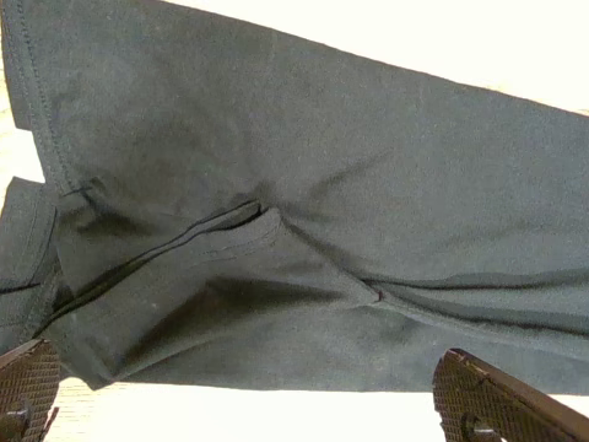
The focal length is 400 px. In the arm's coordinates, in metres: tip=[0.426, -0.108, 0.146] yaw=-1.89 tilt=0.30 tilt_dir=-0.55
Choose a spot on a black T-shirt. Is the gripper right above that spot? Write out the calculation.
Black T-shirt: at (314, 215)
Spot straight below the gripper: (230, 235)
Error right in the image ≈ 0.052 m
Error up in the image ≈ 0.013 m
Image right, in the arm's axes = (cos(yaw), sin(yaw)) = (cos(-1.89), sin(-1.89)) = (-0.314, -0.949)
Image up, in the arm's axes = (-sin(yaw), cos(yaw)) = (0.949, -0.314)
Move = error right × image right + error up × image up = 0.052 × (-0.314, -0.949) + 0.013 × (0.949, -0.314) = (-0.004, -0.053) m
Target = tip + move = (0.426, -0.108) + (-0.004, -0.053) = (0.422, -0.161) m
Distance to move = √((-0.004)² + (-0.053)²) = 0.053 m
Lined up (within 0.02 m)? 0.053 ≥ 0.02, so no
